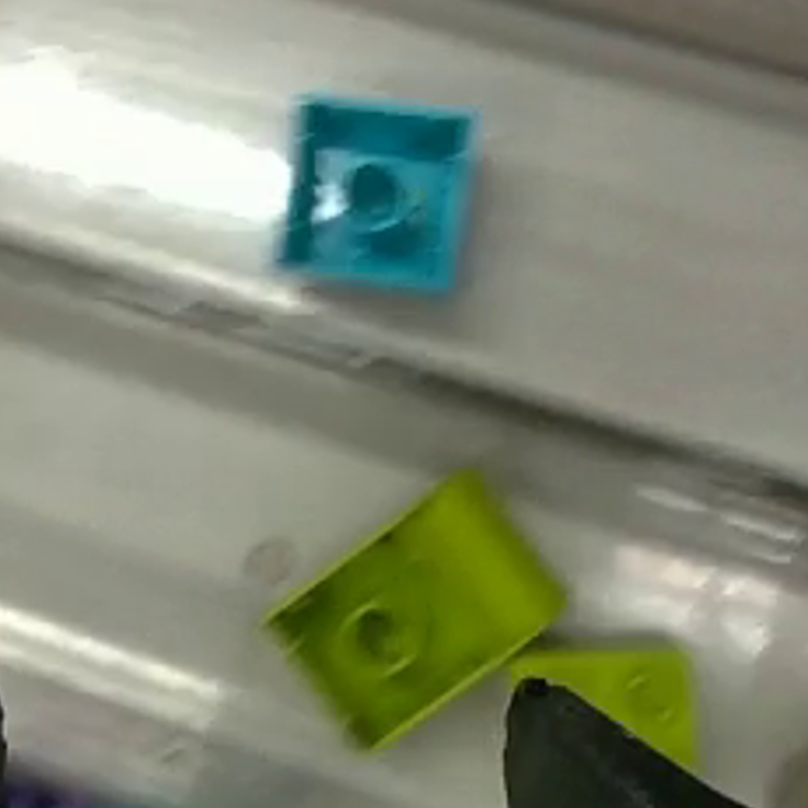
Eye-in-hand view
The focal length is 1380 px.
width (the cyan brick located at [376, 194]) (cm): 3.2
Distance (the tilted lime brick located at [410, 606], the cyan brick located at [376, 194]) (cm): 7.3
